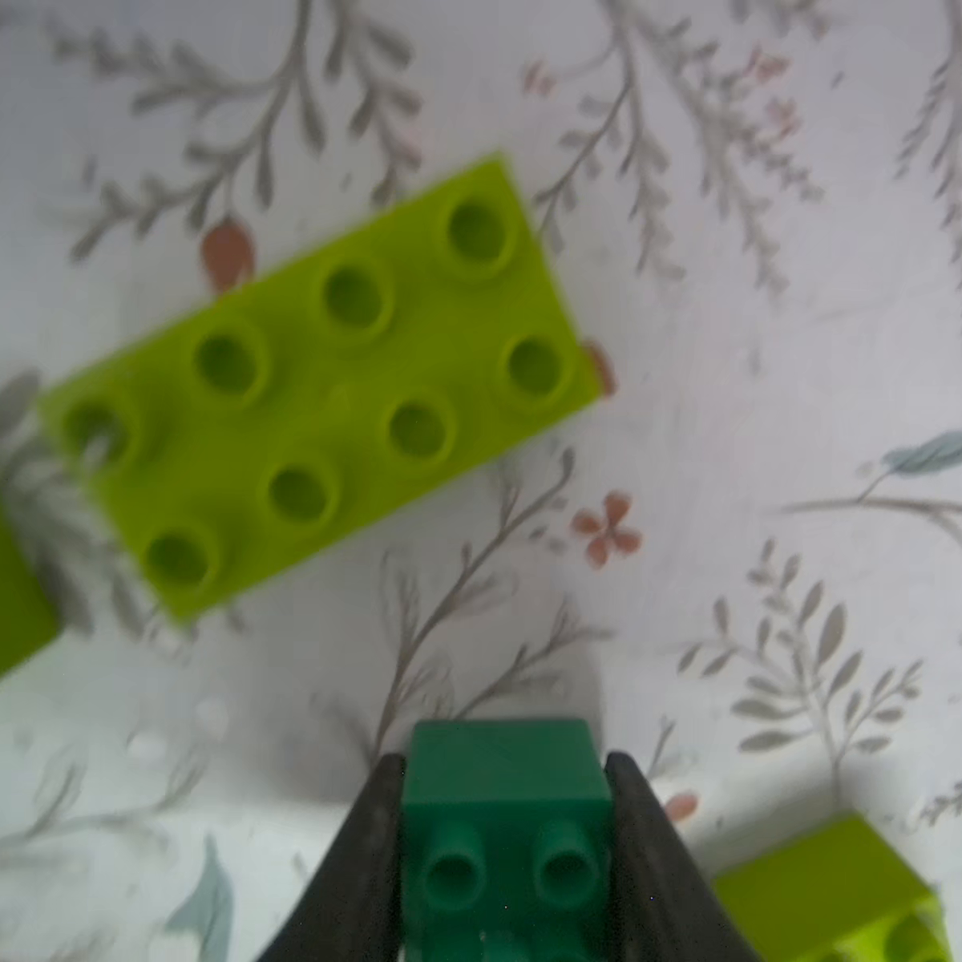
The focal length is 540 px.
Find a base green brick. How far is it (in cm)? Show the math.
Location: (504, 803)
Opposite edges: (402, 840), (611, 840)
Span in pixels = 611 - 402 = 209 px
Physical span ≈ 2.9 cm
Depth = focal length × physical span / span in pixels = 540 × 2.9 / 209 = 7.5 cm
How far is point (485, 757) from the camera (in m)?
0.08
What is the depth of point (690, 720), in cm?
9.5
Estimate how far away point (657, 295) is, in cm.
8.3
